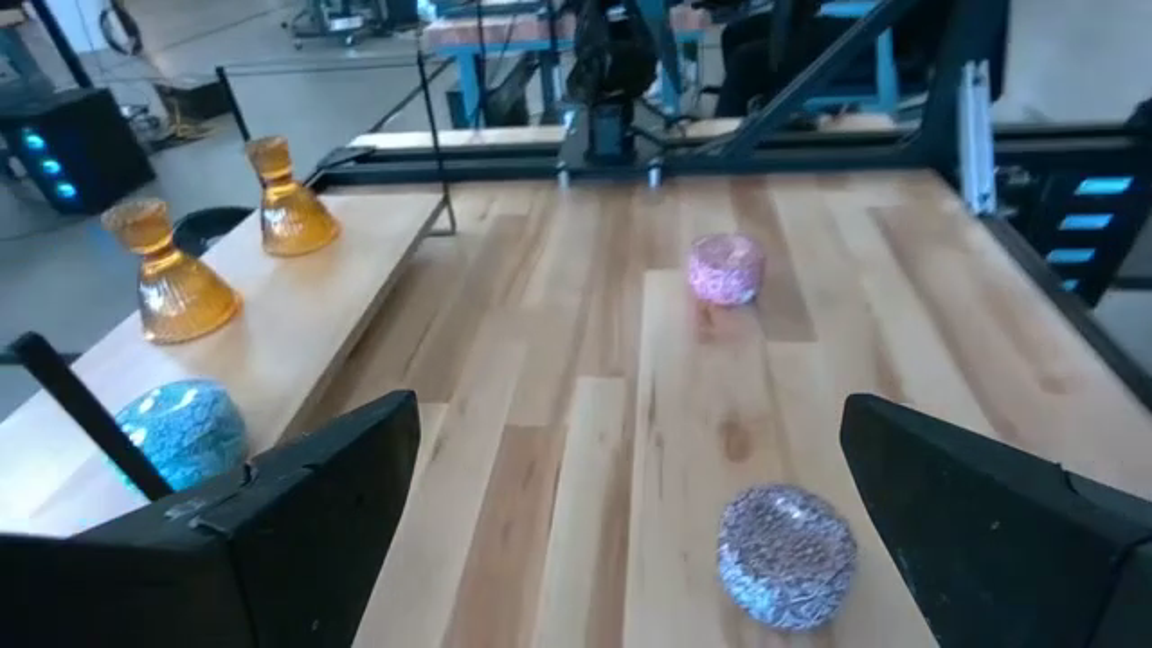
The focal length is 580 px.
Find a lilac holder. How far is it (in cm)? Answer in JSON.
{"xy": [789, 553], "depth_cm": 26.4}
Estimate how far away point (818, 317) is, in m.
0.466
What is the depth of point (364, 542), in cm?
8.7
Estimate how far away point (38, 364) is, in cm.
20.5
